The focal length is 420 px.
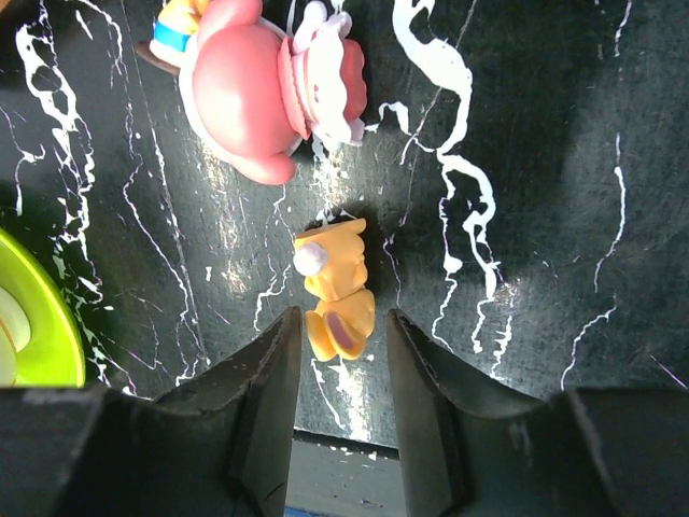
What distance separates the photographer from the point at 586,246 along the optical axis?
14.4cm

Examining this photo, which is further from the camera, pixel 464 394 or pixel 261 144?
pixel 261 144

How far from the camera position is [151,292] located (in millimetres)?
218

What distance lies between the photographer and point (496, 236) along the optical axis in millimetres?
152

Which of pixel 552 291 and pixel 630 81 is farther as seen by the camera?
pixel 552 291

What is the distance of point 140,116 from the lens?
178mm

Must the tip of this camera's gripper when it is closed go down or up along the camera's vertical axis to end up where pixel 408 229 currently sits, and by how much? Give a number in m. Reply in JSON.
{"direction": "up", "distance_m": 0.032}

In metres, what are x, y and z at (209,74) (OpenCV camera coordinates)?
(-0.042, -0.057, 0.126)

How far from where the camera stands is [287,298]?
0.193 m

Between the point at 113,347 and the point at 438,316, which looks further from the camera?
the point at 113,347

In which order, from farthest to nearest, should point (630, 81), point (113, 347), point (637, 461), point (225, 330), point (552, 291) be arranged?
1. point (113, 347)
2. point (225, 330)
3. point (552, 291)
4. point (630, 81)
5. point (637, 461)

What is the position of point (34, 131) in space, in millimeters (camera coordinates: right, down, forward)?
(-150, -63, 199)

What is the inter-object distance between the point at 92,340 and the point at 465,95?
0.245 m

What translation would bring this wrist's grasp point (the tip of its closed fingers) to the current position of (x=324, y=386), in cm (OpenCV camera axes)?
(-1.0, 4.1, 5.8)

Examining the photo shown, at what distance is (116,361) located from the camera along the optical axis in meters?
0.251

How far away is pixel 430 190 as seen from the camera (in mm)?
153

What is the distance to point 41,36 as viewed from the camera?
17.7cm

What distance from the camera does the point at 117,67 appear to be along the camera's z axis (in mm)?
172

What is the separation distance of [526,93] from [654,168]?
0.045 meters

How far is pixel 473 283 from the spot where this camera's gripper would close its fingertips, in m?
0.053

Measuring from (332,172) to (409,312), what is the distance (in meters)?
0.065

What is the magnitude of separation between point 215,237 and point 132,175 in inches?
1.89

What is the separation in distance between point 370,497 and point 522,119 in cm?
20.1

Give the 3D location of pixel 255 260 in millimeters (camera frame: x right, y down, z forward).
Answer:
(-42, -1, 189)

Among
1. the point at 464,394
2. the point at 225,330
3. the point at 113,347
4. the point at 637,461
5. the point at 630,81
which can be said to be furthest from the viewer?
the point at 113,347

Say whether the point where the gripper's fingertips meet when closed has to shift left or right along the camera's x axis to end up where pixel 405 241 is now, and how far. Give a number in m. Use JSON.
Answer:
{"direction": "right", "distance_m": 0.024}

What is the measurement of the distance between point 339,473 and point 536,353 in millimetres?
127
